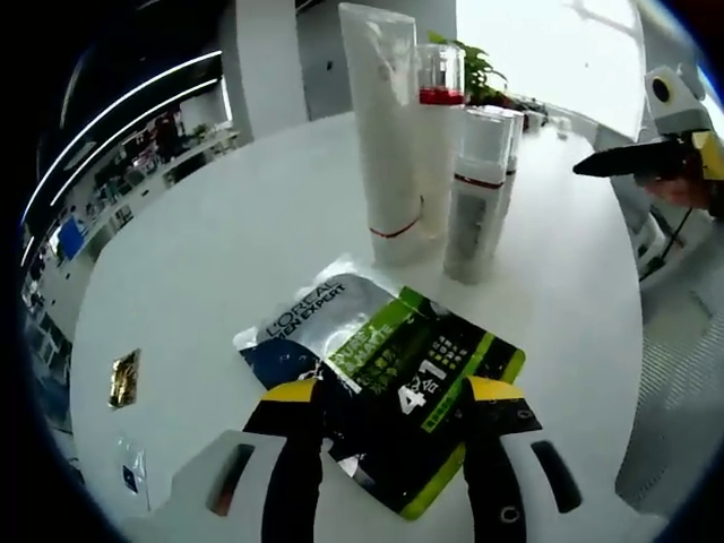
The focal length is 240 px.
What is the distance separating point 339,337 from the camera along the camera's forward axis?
0.474 ft

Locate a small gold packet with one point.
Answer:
[125, 377]

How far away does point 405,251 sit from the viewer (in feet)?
0.593

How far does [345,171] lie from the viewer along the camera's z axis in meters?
0.349

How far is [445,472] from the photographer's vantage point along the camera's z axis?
0.289 ft

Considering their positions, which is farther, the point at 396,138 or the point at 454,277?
the point at 454,277

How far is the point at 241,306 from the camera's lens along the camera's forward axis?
173mm

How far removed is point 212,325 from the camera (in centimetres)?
15.9

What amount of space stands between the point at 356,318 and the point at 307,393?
0.068 meters

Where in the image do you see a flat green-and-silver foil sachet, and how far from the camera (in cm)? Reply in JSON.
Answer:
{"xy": [379, 379], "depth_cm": 12.5}

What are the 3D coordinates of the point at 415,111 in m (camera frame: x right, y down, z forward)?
(0.019, -0.103, 0.121)

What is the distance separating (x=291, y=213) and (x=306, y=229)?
49mm

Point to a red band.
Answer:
(440, 97)

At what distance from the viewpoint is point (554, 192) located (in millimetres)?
289

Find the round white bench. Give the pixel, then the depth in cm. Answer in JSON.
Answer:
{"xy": [215, 260], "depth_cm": 21.8}

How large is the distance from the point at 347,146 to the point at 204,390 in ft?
1.658

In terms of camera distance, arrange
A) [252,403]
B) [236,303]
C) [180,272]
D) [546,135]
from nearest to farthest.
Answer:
[252,403]
[236,303]
[180,272]
[546,135]

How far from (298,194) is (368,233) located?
0.504 feet

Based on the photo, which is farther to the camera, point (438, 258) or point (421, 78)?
point (438, 258)

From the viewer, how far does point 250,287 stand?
0.186 meters

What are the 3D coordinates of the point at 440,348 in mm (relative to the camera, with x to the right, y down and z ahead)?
(33, 42, 136)

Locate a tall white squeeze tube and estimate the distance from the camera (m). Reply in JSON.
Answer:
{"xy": [381, 130], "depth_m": 0.114}
